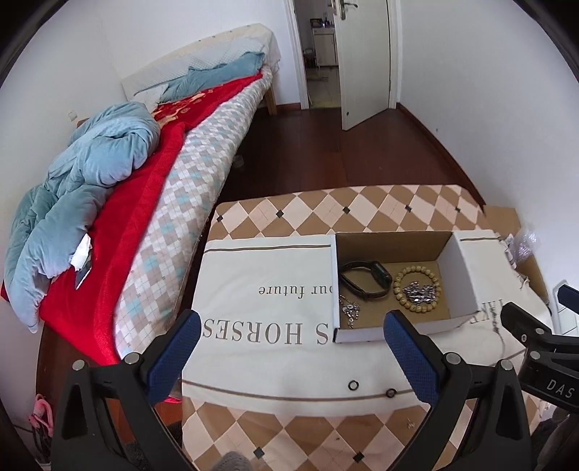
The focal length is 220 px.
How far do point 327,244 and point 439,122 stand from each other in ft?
4.83

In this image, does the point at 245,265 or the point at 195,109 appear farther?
the point at 195,109

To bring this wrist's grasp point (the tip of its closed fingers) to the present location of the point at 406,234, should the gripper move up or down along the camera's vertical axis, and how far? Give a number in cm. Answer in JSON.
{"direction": "up", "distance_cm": 5.0}

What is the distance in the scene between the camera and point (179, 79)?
1354mm

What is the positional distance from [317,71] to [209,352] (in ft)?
14.36

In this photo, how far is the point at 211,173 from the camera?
551mm

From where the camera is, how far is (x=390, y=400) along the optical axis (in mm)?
201

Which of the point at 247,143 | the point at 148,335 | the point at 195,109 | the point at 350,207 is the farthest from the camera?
the point at 247,143

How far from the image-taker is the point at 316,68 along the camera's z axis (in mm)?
3387

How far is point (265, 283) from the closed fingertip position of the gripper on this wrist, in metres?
0.20

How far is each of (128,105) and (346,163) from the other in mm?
1227

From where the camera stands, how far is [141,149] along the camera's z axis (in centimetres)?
47.9

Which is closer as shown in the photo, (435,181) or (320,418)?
(320,418)

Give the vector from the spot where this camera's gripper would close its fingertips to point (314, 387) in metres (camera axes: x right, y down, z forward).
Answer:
(0.028, 0.136, 0.098)

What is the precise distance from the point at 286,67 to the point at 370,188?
1810 millimetres

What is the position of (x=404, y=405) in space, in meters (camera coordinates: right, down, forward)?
(0.138, 0.194, 0.192)

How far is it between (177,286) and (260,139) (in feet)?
4.78

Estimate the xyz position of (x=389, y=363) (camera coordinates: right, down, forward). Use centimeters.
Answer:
(12.2, 14.6, 23.0)

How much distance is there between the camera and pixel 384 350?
0.791 feet

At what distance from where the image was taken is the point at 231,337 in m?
0.28

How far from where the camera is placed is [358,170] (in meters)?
1.17

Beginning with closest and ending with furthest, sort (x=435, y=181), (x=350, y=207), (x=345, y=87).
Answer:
1. (x=350, y=207)
2. (x=435, y=181)
3. (x=345, y=87)

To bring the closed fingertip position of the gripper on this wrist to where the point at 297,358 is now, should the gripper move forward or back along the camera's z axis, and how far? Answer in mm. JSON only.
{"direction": "forward", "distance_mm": 123}

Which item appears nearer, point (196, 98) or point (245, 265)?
point (245, 265)

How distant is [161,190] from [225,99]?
69.9 cm

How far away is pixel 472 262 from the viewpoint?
285 mm

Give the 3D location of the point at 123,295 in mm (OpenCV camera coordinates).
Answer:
(-296, 87, 301)
